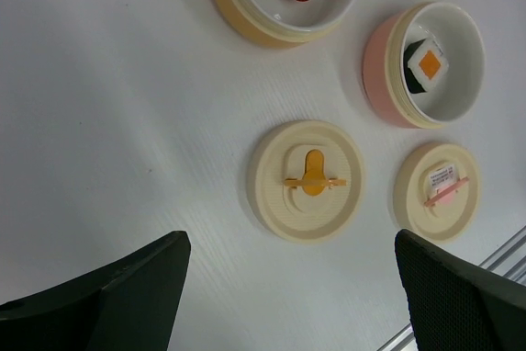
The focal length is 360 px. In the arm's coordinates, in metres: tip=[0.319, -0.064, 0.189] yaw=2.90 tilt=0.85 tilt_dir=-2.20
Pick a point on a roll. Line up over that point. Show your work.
Roll: pixel (427, 59)
Going straight down, the gripper lands at: (209, 197)
Error right in the image ~ 0.204 m
Error up in the image ~ 0.126 m
Image right, in the arm's axes = (cos(yaw), sin(yaw)) = (cos(2.90), sin(2.90)) = (-0.971, 0.239)
Image up, in the arm's axes = (-sin(yaw), cos(yaw)) = (-0.239, -0.971)
Move = error right * image right + error up * image up = 0.204 * (-0.971, 0.239) + 0.126 * (-0.239, -0.971) = (-0.228, -0.074) m
Target = tip + move = (0.319, -0.064) + (-0.228, -0.074) = (0.091, -0.138) m
Length of the move = sqrt((-0.228)**2 + (-0.074)**2) = 0.240 m
Lined up already (within 0.02 m)? 0.240 >= 0.02, so no
